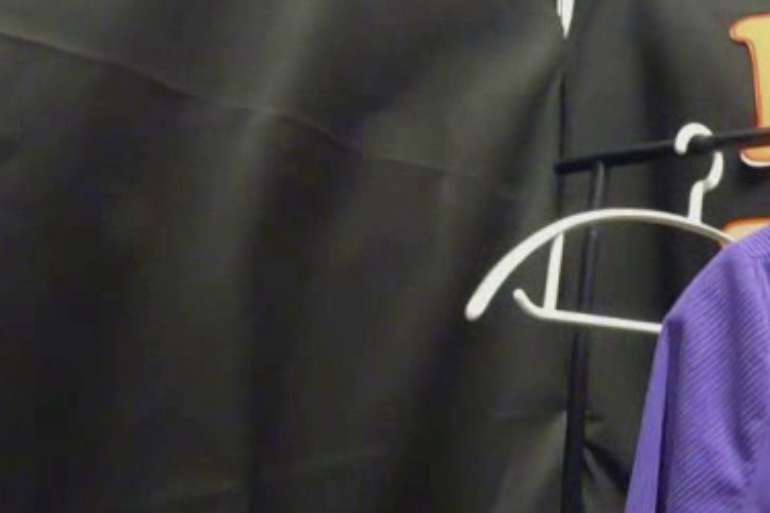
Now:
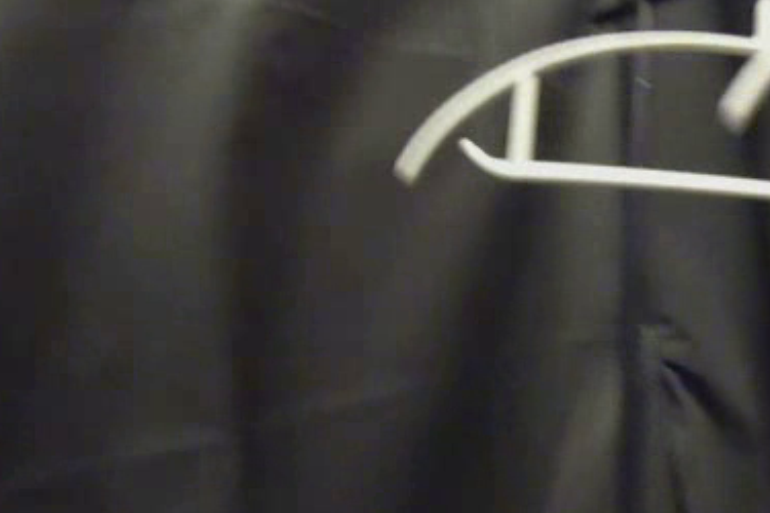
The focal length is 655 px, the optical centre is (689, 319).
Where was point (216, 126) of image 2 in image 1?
[263, 230]
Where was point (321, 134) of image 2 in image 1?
[333, 239]
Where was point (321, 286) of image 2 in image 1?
[329, 356]
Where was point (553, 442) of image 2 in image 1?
[482, 484]
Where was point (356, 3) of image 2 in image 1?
[361, 129]
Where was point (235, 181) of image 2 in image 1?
[274, 274]
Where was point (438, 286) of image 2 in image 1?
[407, 358]
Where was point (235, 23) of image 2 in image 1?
[276, 146]
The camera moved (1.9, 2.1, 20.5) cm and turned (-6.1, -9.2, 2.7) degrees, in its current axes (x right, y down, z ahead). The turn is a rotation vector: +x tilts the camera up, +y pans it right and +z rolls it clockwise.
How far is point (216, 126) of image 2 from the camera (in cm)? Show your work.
Same point in image 1: (263, 230)
Lens distortion: too large to triangulate
Depth ≈ 36.1 cm
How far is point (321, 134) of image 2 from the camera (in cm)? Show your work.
Same point in image 1: (333, 239)
Lens distortion: too large to triangulate
Depth ≈ 45.3 cm
